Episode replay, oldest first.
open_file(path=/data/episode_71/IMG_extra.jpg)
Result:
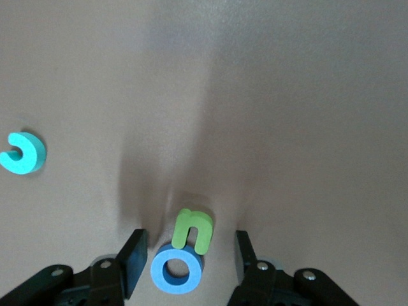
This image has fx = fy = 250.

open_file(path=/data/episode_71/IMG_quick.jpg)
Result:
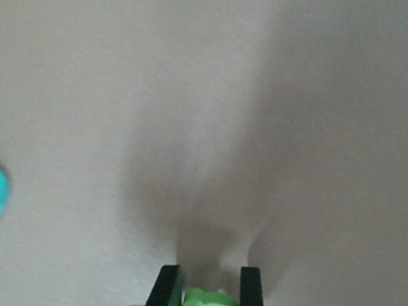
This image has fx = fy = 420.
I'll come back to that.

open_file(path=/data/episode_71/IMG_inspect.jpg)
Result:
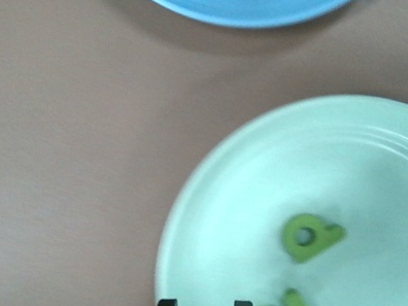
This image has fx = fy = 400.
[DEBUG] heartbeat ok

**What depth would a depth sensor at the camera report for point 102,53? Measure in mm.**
236mm

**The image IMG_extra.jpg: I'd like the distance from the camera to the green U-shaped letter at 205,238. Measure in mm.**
151mm

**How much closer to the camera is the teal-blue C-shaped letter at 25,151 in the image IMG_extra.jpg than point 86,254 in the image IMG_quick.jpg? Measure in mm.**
28mm

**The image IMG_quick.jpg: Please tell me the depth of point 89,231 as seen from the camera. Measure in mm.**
173mm

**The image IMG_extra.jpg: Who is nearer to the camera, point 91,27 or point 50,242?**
point 91,27

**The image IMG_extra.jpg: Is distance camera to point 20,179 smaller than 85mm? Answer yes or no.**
no

